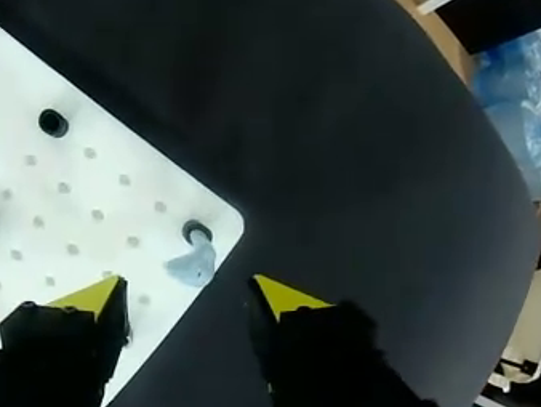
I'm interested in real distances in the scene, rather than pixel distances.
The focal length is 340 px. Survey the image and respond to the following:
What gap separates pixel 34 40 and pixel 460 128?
0.294m

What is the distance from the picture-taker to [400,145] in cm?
21.0

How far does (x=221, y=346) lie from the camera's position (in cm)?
16.9

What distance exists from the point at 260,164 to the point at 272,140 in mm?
14

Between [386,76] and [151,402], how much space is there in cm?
24.2

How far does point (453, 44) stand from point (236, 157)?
1.653 m

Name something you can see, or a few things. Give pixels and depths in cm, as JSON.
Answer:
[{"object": "pale earbud", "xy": [191, 258], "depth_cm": 12.5}]

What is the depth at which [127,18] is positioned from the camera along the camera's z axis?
0.140m

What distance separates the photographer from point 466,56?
1.376 metres

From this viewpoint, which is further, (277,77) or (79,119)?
(277,77)

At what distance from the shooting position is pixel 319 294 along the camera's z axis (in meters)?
0.190

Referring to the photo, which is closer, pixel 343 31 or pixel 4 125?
pixel 4 125

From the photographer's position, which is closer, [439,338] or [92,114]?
[92,114]

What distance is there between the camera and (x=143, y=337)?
14.6cm

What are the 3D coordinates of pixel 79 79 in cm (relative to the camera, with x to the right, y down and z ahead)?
(-8.9, -5.8, 13.3)

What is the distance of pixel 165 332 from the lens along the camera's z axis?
150mm

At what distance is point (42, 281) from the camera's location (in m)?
0.125

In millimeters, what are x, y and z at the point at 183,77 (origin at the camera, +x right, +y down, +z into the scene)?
(-41, -61, 153)
